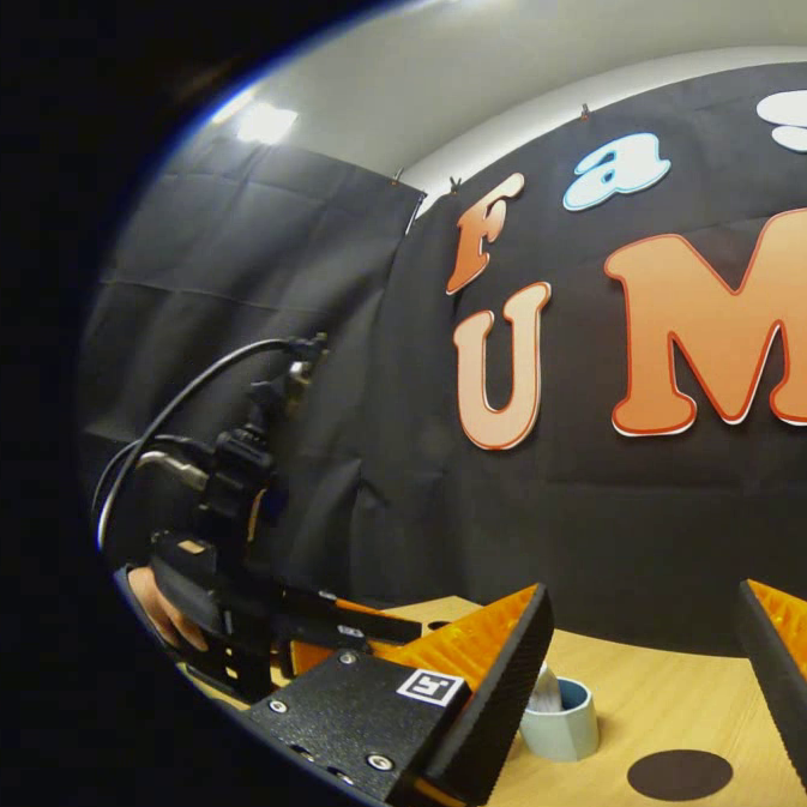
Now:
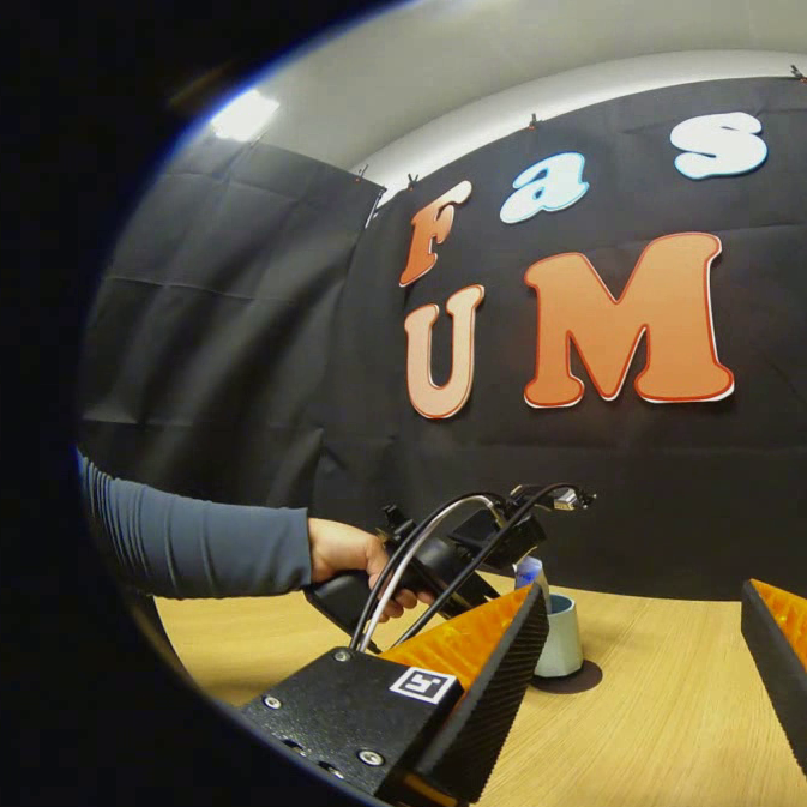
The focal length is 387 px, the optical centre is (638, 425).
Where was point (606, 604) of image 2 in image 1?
[719, 683]
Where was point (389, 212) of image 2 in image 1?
[431, 218]
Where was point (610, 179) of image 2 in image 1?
[696, 154]
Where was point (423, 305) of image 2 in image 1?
[475, 312]
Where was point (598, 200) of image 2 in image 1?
[686, 178]
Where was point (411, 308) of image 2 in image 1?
[461, 318]
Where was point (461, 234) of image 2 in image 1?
[516, 229]
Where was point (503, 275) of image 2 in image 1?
[573, 269]
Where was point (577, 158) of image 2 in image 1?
[648, 138]
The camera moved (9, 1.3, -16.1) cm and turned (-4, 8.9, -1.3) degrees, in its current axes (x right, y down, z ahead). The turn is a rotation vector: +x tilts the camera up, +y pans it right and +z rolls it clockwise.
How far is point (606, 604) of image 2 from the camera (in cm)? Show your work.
In image 1: (719, 683)
Lens distortion: too large to triangulate
Depth by eye ~ 59.6 cm
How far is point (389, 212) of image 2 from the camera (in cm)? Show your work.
In image 1: (431, 218)
Lens distortion: too large to triangulate
Depth by eye ~ 89.8 cm
